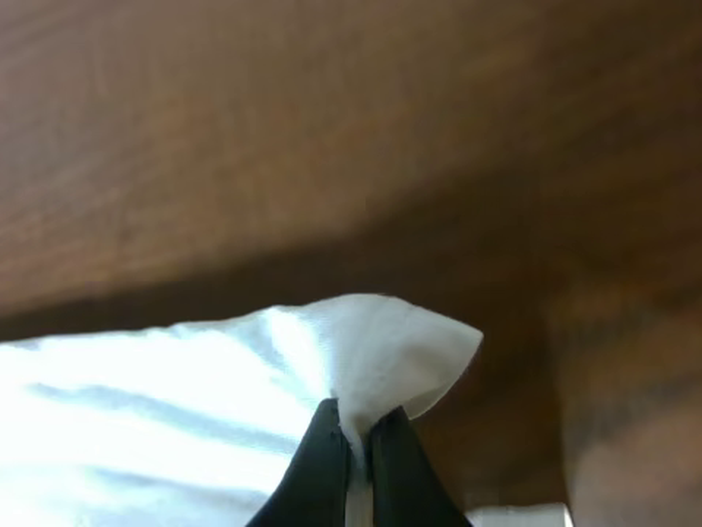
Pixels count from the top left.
In this image, the depth of the spot at pixel (502, 59) is roughly 12.8 cm.
The scene depth at the spot at pixel (182, 188) is 17.2 cm.
Relative to the camera, the spot at pixel (562, 98) sits at a depth of 12.2 cm.
The straight-line distance between the spot at pixel (182, 188) and the spot at pixel (566, 270) is 13.1 cm.
The spot at pixel (566, 270) appears at a camera distance of 12.3 cm.
